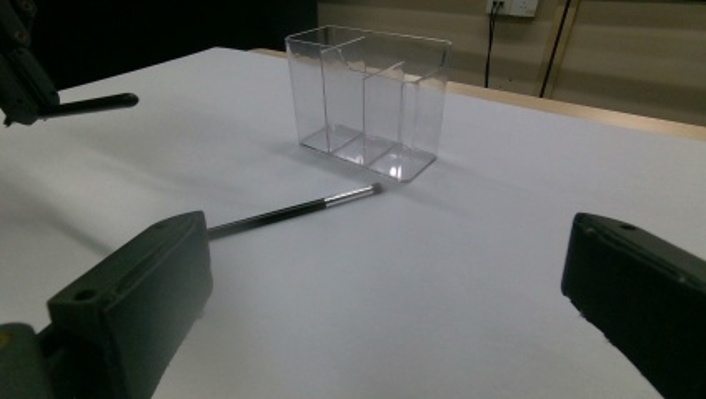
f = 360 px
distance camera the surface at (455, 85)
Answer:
Somewhere near 54.8 centimeters.
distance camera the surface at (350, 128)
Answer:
Somewhere near 30.4 centimeters.
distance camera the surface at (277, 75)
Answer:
Somewhere near 54.0 centimeters.
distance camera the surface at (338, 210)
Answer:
Somewhere near 27.3 centimeters.
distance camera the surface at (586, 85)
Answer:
Somewhere near 129.2 centimeters.
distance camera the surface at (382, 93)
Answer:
Somewhere near 26.7 centimeters.
